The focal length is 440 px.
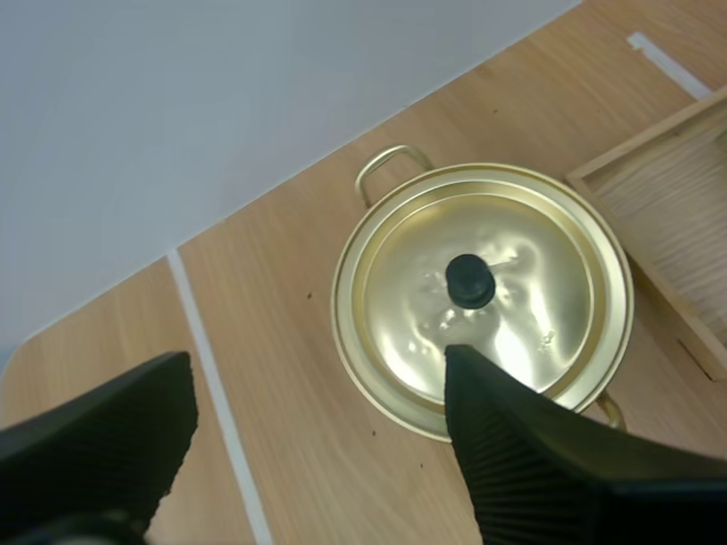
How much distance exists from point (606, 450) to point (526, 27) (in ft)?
1.389

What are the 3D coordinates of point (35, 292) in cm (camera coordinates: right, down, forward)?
(-30.3, 1.9, 39.4)

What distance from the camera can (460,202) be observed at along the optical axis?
0.283m

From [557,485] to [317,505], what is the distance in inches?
11.40

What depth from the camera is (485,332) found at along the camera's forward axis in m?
0.245

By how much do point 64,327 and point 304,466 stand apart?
291 millimetres

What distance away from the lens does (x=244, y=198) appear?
16.27 inches

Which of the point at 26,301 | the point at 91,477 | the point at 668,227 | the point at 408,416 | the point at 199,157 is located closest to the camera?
the point at 91,477

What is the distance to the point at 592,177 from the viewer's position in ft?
1.049

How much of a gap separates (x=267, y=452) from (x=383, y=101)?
1.007ft

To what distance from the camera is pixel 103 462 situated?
80 millimetres

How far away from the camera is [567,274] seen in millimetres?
248

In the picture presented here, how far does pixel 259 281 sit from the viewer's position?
0.388 m

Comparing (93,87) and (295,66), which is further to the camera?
(295,66)

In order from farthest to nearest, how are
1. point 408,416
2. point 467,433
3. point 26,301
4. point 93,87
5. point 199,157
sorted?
point 26,301 > point 199,157 > point 93,87 > point 408,416 > point 467,433

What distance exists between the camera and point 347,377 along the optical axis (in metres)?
0.336

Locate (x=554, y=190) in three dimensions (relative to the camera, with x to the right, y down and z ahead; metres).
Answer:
(0.111, -0.049, 0.266)

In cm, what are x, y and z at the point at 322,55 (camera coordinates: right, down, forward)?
(-3.6, -15.8, 32.1)

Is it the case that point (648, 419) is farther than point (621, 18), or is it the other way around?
point (621, 18)

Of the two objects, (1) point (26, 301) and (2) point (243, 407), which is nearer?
(2) point (243, 407)

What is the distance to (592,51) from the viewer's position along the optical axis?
1.232ft

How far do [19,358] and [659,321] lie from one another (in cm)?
56.1

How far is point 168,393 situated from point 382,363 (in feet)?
0.536
